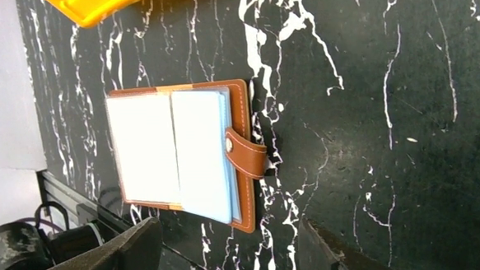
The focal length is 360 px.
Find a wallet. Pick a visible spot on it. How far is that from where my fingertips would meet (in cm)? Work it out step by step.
Where the fingertips would meet: at (227, 226), depth: about 14.9 cm
Wallet: at (190, 160), depth: about 27.3 cm
Ahead = object depth - fingertip depth = 27.3 - 14.9 = 12.4 cm
Right of the fingertips: about -3.4 cm
Down from the fingertips: about -3.6 cm
Distance = sqrt(ahead^2 + right^2 + down^2) = sqrt(12.4^2 + (-3.4)^2 + (-3.6)^2) = 13.4 cm
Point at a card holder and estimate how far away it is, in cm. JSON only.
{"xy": [246, 153], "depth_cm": 22.2}
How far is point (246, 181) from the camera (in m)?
0.241
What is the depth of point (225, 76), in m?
0.244
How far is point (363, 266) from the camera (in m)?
0.091
